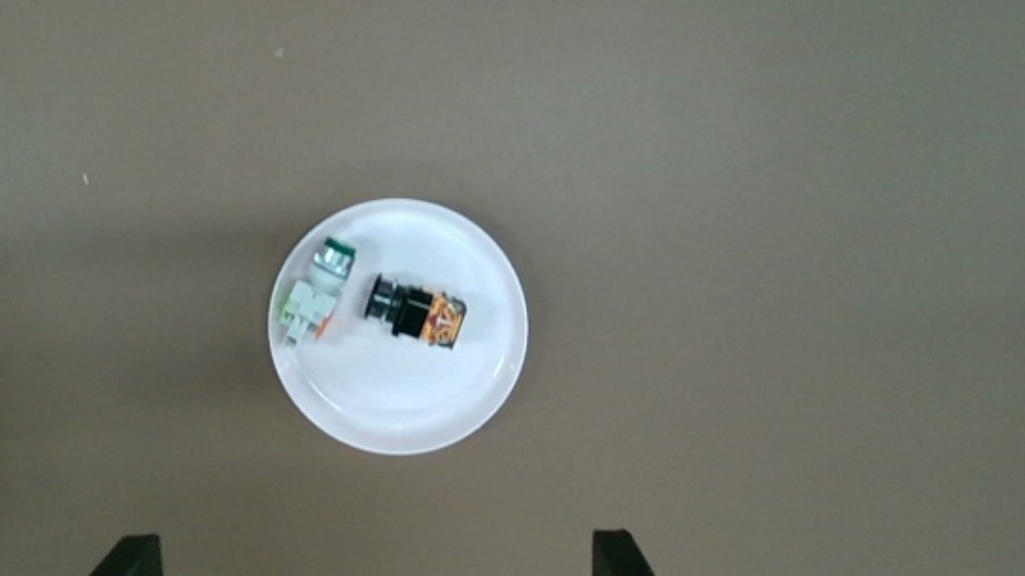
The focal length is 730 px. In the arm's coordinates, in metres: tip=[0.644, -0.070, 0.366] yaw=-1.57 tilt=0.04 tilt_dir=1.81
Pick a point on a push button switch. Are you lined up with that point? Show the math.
Push button switch: at (310, 297)
Going straight down, the gripper lands at: (424, 304)
Gap right in the image ≈ -0.077 m
Gap up in the image ≈ 0.007 m
Image right, in the arm's axes = (cos(yaw), sin(yaw)) = (cos(-1.57), sin(-1.57)) = (0.001, -1.000)
Image up, in the arm's axes = (-sin(yaw), cos(yaw)) = (1.000, 0.001)
Move = gap right · image right + gap up · image up = -0.077 · (0.001, -1.000) + 0.007 · (1.000, 0.001) = (0.007, 0.077) m
Target = tip + move = (0.644, -0.070) + (0.007, 0.077) = (0.651, 0.007) m
Length of the move = √(0.007² + 0.077²) = 0.077 m
Lined up (within 0.02 m)? 0.077 ≥ 0.02, so no
